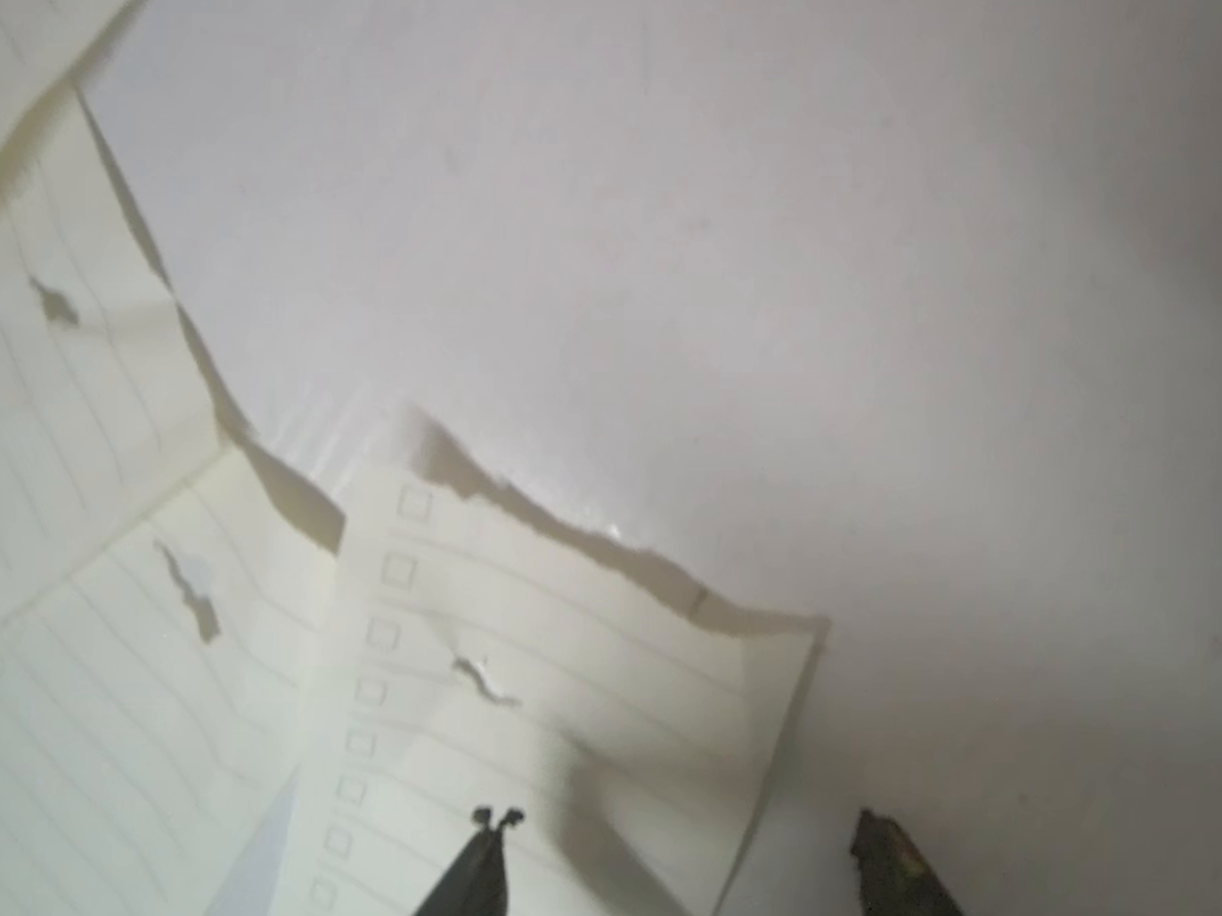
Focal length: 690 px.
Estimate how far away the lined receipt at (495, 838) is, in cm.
11.2
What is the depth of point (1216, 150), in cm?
8.2
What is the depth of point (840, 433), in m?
0.09
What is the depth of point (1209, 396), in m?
0.08
